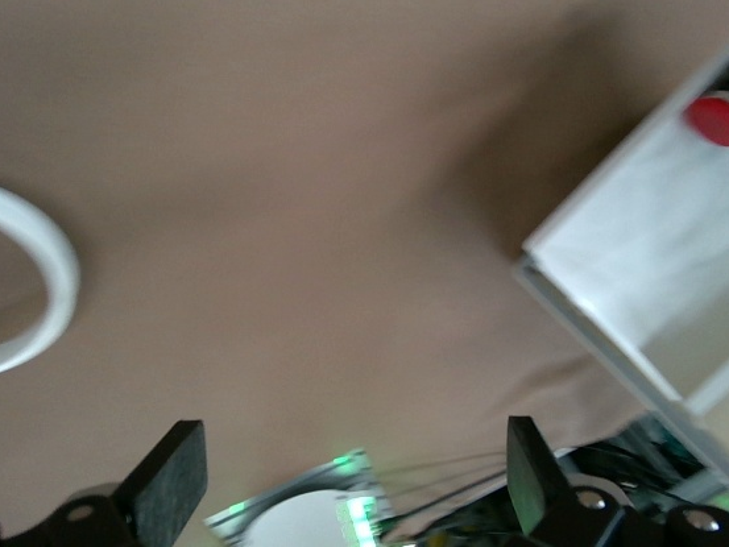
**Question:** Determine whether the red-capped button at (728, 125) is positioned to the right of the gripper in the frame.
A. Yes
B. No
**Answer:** A.

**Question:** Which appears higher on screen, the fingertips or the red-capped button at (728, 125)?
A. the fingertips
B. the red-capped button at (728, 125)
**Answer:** B.

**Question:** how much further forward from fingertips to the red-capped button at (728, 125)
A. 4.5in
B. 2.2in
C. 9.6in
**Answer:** C.

